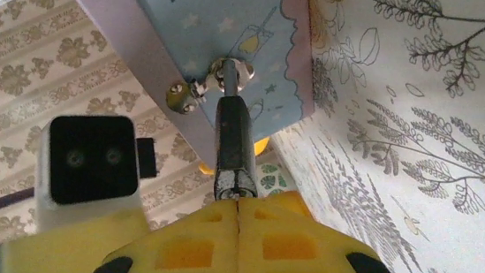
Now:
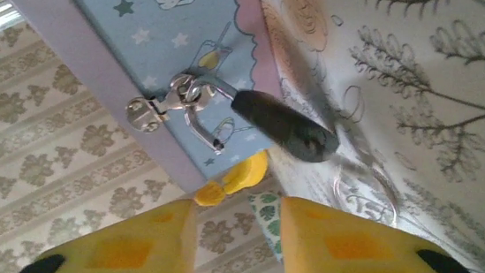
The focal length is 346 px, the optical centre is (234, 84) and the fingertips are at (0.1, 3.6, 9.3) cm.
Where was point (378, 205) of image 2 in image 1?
[385, 143]
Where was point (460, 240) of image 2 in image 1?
[458, 152]
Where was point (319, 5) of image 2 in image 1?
out of view
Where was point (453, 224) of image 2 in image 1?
[453, 138]
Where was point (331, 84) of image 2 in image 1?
[349, 31]
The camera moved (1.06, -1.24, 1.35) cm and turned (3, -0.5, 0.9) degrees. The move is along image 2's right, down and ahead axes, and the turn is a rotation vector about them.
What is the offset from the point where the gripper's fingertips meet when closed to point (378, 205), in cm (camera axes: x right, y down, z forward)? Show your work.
Same point in image 1: (385, 143)
Lens distortion: small
Corrected for the turn = (385, 143) rotated by (-3, 0.5, -0.9) degrees = (391, 160)
Parallax in y = 160 - 205 = -45 px
Pixels from centre = 160 - 84 = 76 px
Depth = (focal length * move down - pixels from centre * move ahead) / parallax = (346 * (-1.24) - 76 * 1.35) / (-45) = (-429.04 - 102.6) / (-45) = -531.64 / (-45) = 11.8 cm
Right of the camera = (x - centre x) * depth / focal length = (378 - 234) * 11.8 / 346 = 4.9 cm
Down from the camera = (y - centre y) * depth / focal length = (205 - 84) * 11.8 / 346 = 4.1 cm
From the fingertips = (right, down, depth) - fingertips = (4.9, 4.1, 11.8) - (0.1, 3.6, 9.3) = (4.8, 0.5, 2.5) cm
Would closing now pinch that exact spot? no
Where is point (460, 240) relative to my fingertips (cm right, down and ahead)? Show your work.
Same point in image 1: (458, 152)
Lens distortion: small
Corrected for the turn = (458, 152) rotated by (-3, 0.5, -0.9) degrees = (466, 168)
Parallax in y = 168 - 240 = -72 px
Pixels from centre = 168 - 84 = 84 px
Depth = (focal length * move down - pixels from centre * move ahead) / parallax = (346 * (-1.24) - 84 * 1.35) / (-72) = (-429.04 - 113.4) / (-72) = -542.44 / (-72) = 7.5 cm
Right of the camera = (x - centre x) * depth / focal length = (460 - 234) * 7.5 / 346 = 4.9 cm
Down from the camera = (y - centre y) * depth / focal length = (240 - 84) * 7.5 / 346 = 3.4 cm
From the fingertips = (right, down, depth) - fingertips = (4.9, 3.4, 7.5) - (0.1, 3.6, 9.3) = (4.8, -0.2, -1.8) cm
Would closing now pinch that exact spot? maybe
